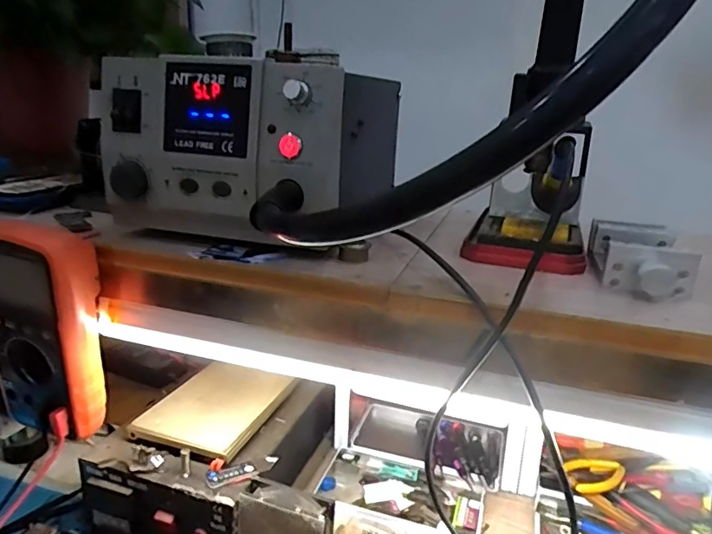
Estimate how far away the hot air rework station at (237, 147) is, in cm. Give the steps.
Edge pixels: (100, 147), (396, 153)
True span ≈ 26.9 cm
Apparent span = √((396 − 100)² + (153 − 147)²) = 296 px
Focal length ≈ 520 px
Depth = focal length × true span / apparent span = 520 × 26.9 / 296 = 47.3 cm
